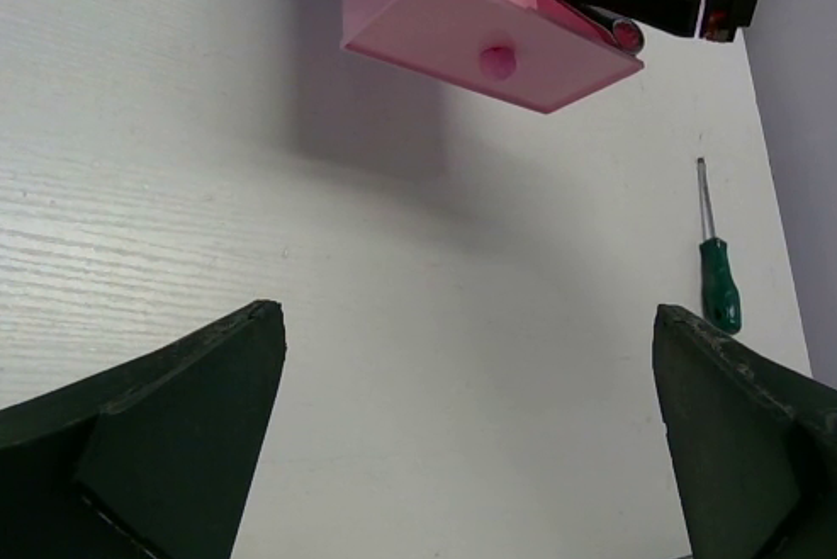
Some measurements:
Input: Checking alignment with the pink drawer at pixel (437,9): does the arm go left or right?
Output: left
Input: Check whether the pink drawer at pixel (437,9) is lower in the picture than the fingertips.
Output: No.
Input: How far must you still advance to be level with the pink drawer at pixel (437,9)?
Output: I'd say 189 millimeters.
